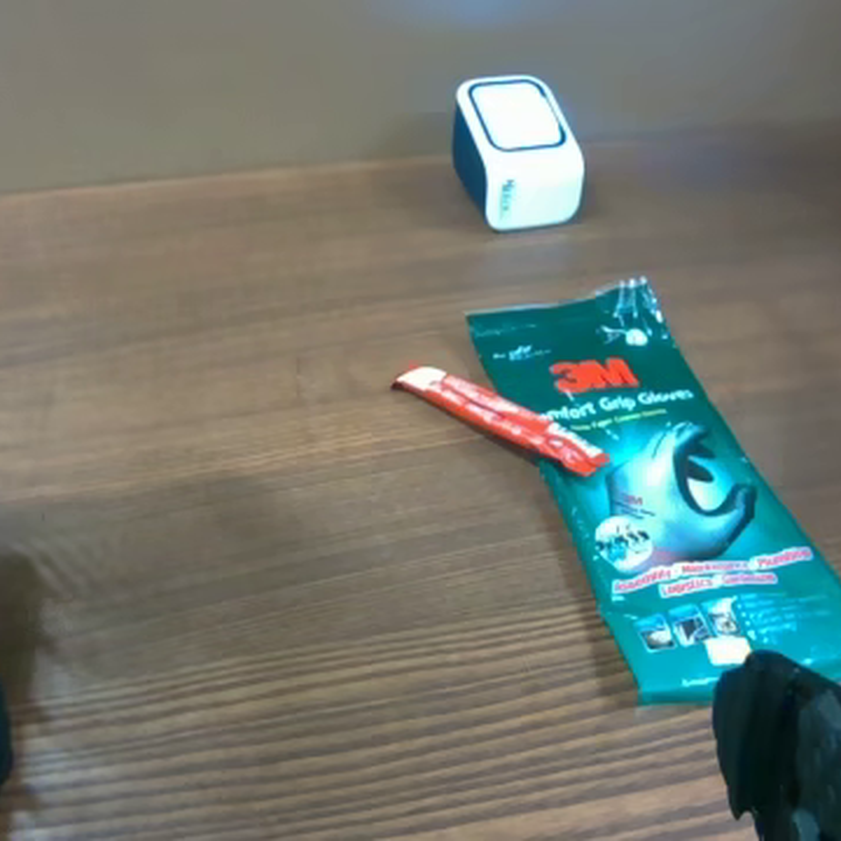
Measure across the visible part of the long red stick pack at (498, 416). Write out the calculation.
Physical size ≈ 14.2 cm
Edge pixels: (407, 373), (604, 466)
Apparent size = sqrt((604 - 407)^2 + (466 - 373)^2) = 218 px
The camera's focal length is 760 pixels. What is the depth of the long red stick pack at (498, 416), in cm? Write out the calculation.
Depth = focal length * physical size / apparent size = 760 * 14.2 / 218 = 49.5 cm
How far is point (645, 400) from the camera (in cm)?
48.7
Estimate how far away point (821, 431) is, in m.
0.49
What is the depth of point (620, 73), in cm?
74.8
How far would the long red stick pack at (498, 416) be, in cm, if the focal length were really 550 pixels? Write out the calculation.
Depth = focal length * physical size / apparent size = 550 * 14.2 / 218 = 35.8 cm
